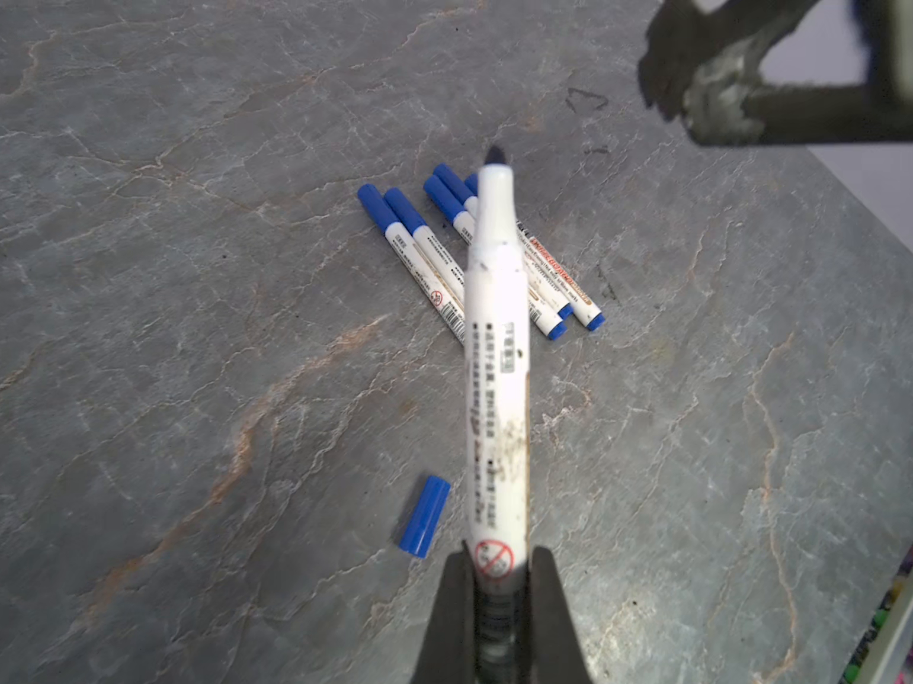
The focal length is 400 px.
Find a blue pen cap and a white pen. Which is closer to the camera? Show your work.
Blue pen cap: at (433, 497), depth ≈ 19.9 cm
White pen: at (496, 344), depth ≈ 7.7 cm
Depths: 7.7 < 19.9
Closer: white pen
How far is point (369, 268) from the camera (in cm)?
25.2
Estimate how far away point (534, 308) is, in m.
0.258
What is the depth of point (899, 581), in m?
0.254
